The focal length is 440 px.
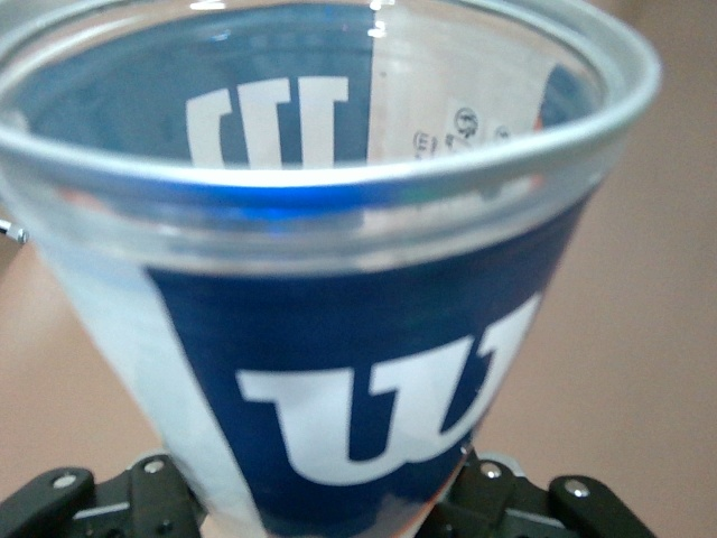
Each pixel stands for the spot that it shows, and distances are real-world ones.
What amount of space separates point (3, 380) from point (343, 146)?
1.313ft

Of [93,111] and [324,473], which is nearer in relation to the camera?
[324,473]

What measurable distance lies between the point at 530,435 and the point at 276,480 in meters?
0.26

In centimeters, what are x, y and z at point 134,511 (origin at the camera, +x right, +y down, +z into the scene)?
(-4.7, 5.0, 9.0)

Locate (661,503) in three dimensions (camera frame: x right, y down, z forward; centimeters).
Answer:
(18.8, 14.5, 27.1)

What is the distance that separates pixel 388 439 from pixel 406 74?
11.3 cm

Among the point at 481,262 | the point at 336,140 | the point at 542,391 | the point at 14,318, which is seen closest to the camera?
the point at 481,262

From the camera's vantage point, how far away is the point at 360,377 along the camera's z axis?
0.223 ft

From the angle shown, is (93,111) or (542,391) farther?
(542,391)

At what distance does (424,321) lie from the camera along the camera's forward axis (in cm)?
6.8

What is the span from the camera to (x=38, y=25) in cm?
11.2

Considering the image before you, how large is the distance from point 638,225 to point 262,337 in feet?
1.07

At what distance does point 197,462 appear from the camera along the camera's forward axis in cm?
8.7

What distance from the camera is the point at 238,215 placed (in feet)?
0.34

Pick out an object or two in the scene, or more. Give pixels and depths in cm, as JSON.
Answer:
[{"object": "can", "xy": [336, 336], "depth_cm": 6.4}]

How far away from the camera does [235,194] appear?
0.10 metres

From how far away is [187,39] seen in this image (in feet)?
0.41

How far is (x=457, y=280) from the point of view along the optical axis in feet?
0.20
